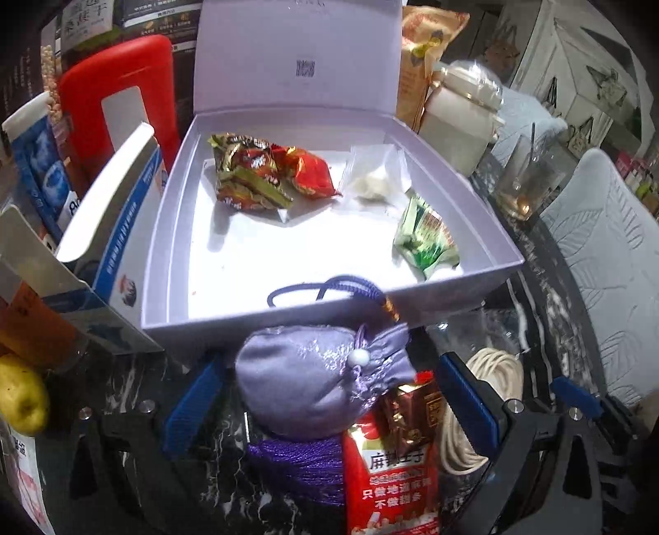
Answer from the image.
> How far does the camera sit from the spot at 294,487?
Depth: 9.2 cm.
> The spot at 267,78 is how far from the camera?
Estimated at 18.4 cm.
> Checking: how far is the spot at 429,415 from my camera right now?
Close to 10.9 cm.
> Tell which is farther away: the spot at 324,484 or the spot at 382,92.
The spot at 382,92 is more distant.
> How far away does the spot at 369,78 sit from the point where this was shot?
About 21.0 cm.
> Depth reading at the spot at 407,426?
Looks like 10.5 cm.
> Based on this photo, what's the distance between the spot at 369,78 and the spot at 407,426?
Roughly 30.9 cm in a straight line.
